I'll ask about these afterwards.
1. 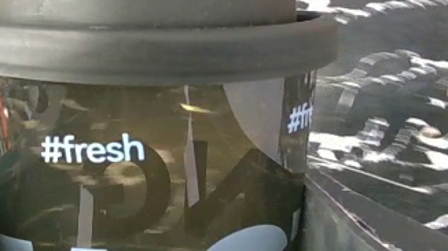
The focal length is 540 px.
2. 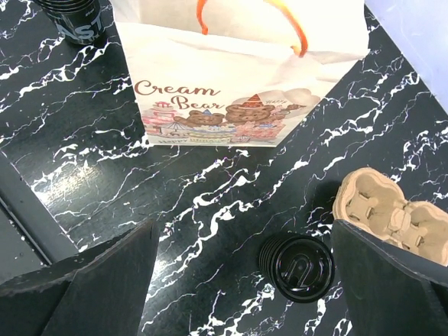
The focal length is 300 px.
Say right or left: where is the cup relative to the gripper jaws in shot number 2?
left
